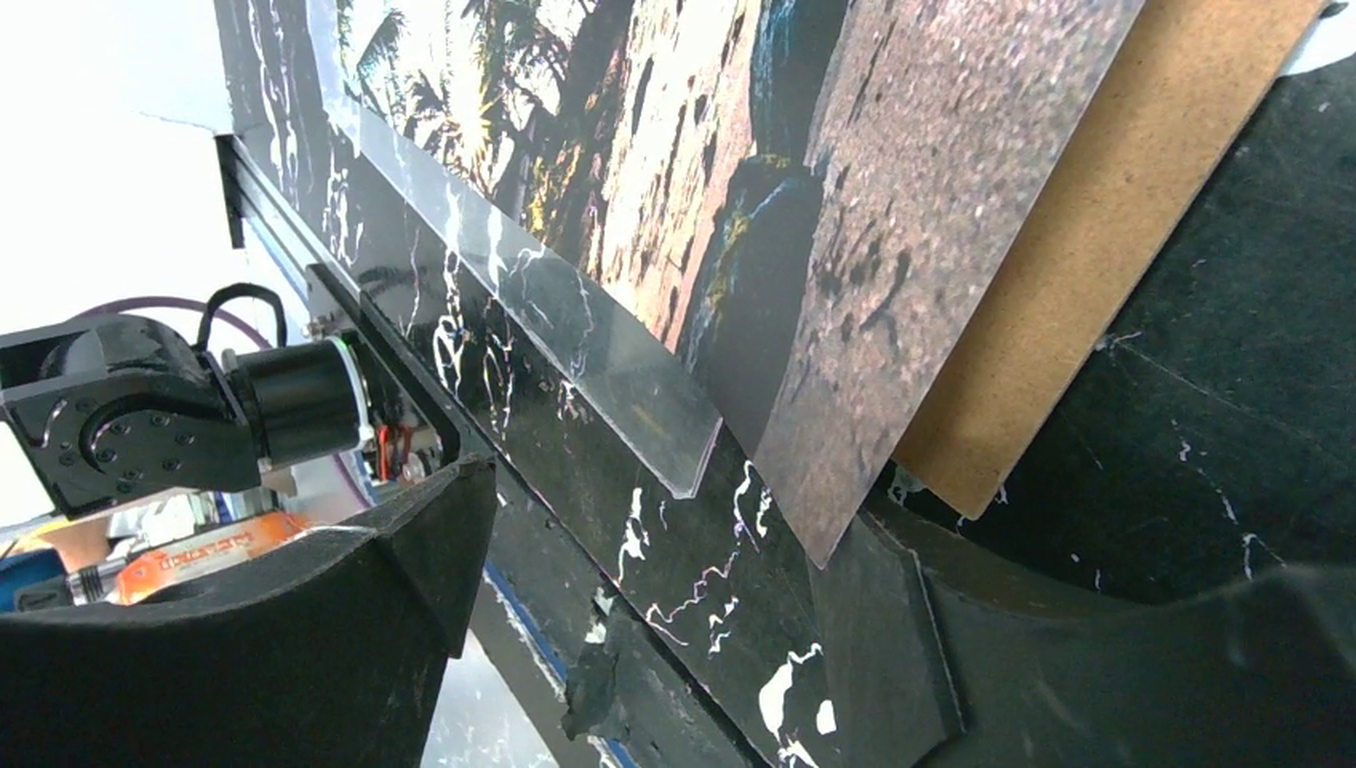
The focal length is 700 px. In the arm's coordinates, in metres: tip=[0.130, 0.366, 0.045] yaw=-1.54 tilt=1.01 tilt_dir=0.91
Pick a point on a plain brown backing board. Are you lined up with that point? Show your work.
Plain brown backing board: pixel (1203, 55)
Going straight down, the gripper lands at: (746, 438)
Error right in the image: about 0.080 m
Error up in the image: about 0.076 m
Image right, in the arm's axes = (cos(yaw), sin(yaw)) = (cos(-1.54), sin(-1.54)) = (0.031, -1.000)
Image up, in the arm's axes = (-sin(yaw), cos(yaw)) = (1.000, 0.031)
Move = error right * image right + error up * image up = 0.080 * (0.031, -1.000) + 0.076 * (1.000, 0.031) = (0.078, -0.078) m
Goal = tip + move = (0.130, 0.366) + (0.078, -0.078) = (0.208, 0.288) m
Length of the move = sqrt(0.078^2 + (-0.078)^2) = 0.110 m
Lined up (within 0.02 m)? 0.110 >= 0.02, so no
